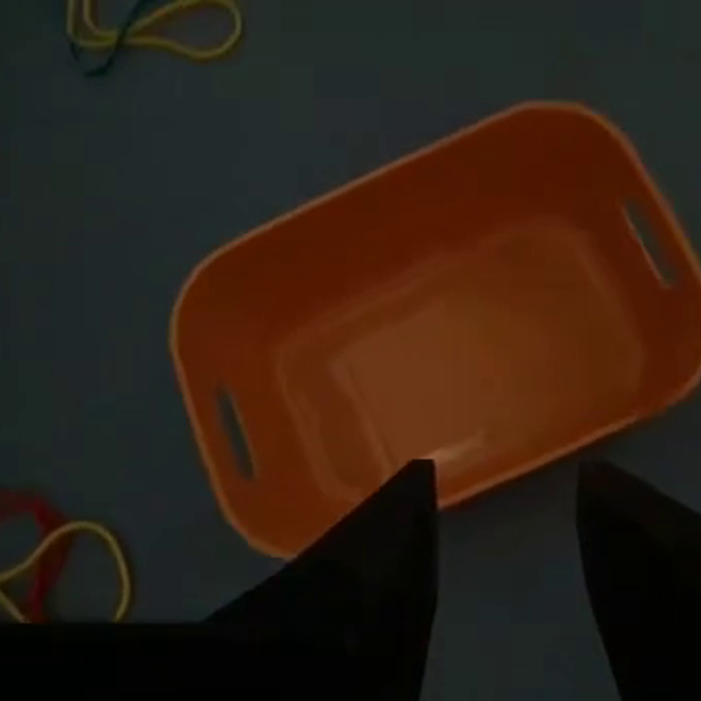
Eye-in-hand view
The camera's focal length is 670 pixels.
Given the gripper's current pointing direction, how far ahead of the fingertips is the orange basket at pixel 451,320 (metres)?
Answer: 0.151
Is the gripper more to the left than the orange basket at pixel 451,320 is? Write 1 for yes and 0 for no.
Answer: 0
